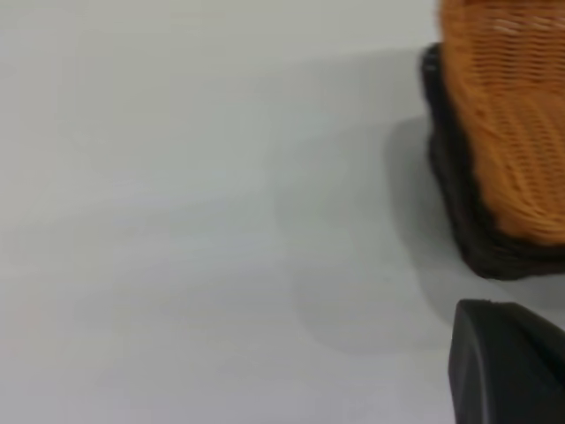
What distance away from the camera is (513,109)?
45.4cm

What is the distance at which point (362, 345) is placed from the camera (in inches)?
16.54

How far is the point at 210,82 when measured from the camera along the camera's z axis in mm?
551

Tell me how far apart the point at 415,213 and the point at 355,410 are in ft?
0.585

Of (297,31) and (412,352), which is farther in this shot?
(297,31)

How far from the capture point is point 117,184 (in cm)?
48.8

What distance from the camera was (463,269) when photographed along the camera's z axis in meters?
0.455

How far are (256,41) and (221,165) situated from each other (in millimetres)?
165

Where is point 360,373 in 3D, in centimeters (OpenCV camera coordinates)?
(5.4, 11.7, 41.0)

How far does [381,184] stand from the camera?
0.493 m

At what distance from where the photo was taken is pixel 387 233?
469 millimetres

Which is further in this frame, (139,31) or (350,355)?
(139,31)

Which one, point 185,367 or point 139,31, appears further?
point 139,31

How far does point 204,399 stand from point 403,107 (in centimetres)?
33.1

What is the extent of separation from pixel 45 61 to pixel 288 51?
0.250m

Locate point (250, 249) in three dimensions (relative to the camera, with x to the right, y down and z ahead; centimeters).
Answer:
(-3.3, 2.7, 45.8)

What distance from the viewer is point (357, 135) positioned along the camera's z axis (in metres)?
0.520

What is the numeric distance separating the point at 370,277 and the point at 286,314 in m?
0.077

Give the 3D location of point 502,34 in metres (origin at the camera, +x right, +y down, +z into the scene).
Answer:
(0.168, -0.144, 0.429)

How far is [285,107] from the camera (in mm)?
536

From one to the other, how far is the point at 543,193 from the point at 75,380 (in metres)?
0.377
